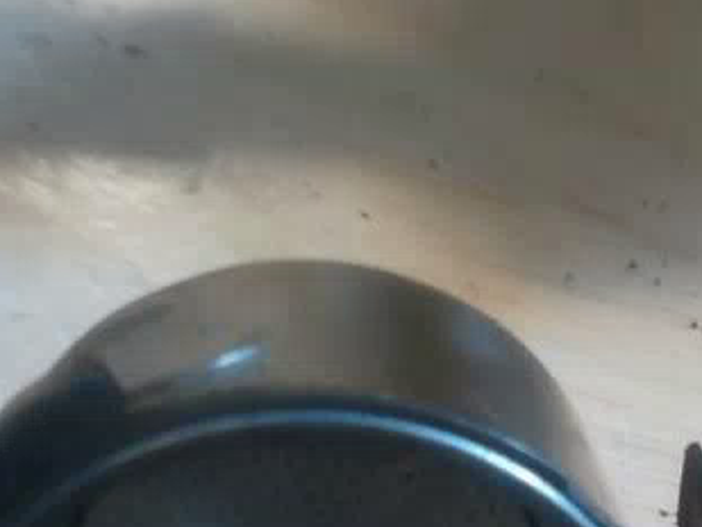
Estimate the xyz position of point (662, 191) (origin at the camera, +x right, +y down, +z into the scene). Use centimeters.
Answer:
(4.4, -1.0, 20.0)

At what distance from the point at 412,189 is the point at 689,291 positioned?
43 mm

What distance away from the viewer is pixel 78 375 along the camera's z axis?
11.2cm

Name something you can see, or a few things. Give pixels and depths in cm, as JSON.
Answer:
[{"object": "metal holder", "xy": [294, 366], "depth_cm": 10.1}, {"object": "table", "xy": [226, 14], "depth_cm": 19.6}]

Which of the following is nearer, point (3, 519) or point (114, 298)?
point (3, 519)

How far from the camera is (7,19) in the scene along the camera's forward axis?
200mm

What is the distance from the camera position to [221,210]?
0.21 metres

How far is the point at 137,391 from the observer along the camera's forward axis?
0.10 metres

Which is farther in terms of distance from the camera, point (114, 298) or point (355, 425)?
point (114, 298)

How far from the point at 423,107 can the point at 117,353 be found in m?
0.09

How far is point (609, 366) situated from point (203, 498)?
97 mm

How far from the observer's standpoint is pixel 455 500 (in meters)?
0.13

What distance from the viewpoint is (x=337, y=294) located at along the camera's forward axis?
12.4cm

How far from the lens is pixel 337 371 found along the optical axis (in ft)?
0.33

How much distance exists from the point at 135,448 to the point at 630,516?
0.14 meters

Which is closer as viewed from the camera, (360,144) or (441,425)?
(441,425)

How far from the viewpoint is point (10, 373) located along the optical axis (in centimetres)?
22.2

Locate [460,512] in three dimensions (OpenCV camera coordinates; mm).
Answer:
(10, 23, 130)
